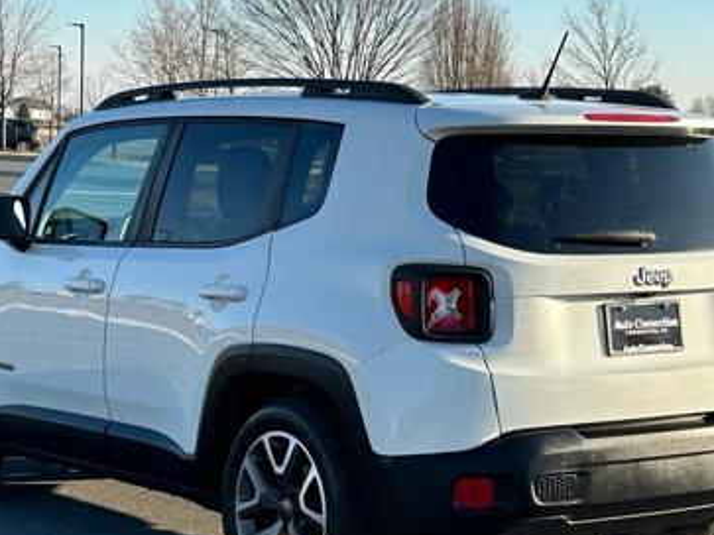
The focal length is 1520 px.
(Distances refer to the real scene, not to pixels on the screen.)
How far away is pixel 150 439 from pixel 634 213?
2.03 metres

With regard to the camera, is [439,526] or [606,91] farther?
[606,91]

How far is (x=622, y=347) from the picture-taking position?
503 cm

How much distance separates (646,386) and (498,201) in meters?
0.79

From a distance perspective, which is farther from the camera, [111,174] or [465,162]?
[111,174]

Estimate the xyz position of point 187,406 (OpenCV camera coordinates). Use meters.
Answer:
(-0.62, 0.51, 5.62)

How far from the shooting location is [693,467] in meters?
5.12

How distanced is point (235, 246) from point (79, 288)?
0.99 meters

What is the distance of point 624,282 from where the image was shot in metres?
5.04

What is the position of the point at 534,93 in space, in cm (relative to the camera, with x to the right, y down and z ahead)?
(68, -67, 584)

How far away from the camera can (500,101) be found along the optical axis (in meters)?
5.35

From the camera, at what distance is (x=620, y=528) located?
504 cm

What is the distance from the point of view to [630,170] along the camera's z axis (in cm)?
525

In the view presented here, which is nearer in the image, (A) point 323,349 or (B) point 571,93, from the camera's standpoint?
(A) point 323,349

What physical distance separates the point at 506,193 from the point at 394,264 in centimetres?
45

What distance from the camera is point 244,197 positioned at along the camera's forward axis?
560cm

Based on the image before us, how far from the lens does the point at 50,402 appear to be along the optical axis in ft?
21.0

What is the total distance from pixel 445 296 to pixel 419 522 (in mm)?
722

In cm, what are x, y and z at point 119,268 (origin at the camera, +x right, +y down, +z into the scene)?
(-93, 0, 602)

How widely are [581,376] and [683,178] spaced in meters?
0.94

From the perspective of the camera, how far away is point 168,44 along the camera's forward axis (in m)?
49.0
